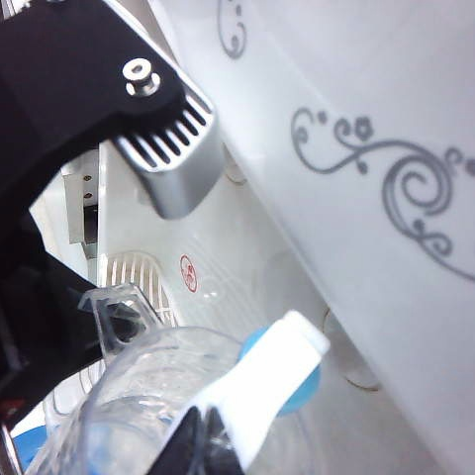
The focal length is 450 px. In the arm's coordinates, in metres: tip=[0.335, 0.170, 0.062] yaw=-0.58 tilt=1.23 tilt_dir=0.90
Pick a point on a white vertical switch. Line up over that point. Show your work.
White vertical switch: pixel (260, 380)
Where the gripper would land: (199, 411)
Gap right in the image ≈ 0.014 m
Gap up in the image ≈ 0.008 m
Image right, in the arm's axes = (cos(yaw), sin(yaw)) = (cos(-0.58), sin(-0.58)) = (0.836, -0.548)
Image up, in the arm's axes = (-sin(yaw), cos(yaw)) = (0.548, 0.836)
Move = gap right * image right + gap up * image up = 0.014 * (0.836, -0.548) + 0.008 * (0.548, 0.836) = (0.016, -0.001) m
Goal = tip + move = (0.335, 0.170) + (0.016, -0.001) = (0.351, 0.169) m
Length of the move = sqrt(0.016^2 + (-0.001)^2) = 0.016 m
Lined up before the move (within 0.02 m)? 0.016 < 0.02, so yes
